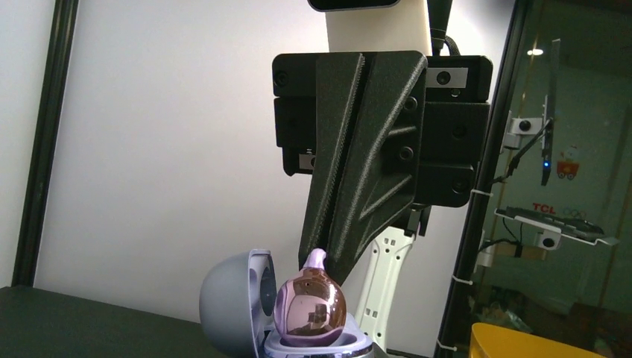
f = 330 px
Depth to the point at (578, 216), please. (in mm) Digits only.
2398
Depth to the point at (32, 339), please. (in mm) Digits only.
575
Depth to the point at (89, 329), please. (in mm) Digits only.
631
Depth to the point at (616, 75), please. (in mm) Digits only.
2317
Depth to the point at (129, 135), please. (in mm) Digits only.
750
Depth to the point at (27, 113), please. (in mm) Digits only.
701
